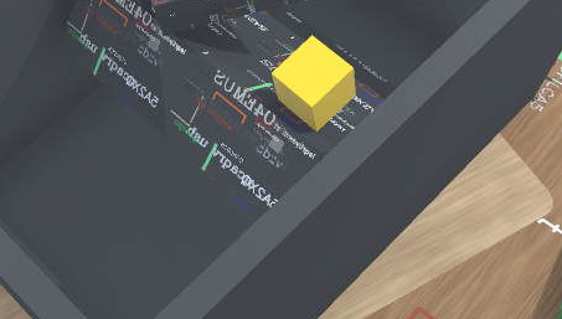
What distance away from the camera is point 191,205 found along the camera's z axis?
562 millimetres

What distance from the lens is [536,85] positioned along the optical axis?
22.99 inches

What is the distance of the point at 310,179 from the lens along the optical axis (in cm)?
33.1

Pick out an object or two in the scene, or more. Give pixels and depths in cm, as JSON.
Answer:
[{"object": "cube", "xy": [314, 83], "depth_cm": 42.1}]

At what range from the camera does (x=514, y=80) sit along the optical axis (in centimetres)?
49.5

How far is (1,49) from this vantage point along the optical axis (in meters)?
0.489

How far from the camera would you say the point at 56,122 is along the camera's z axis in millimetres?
590

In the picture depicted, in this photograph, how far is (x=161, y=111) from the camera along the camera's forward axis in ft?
1.570
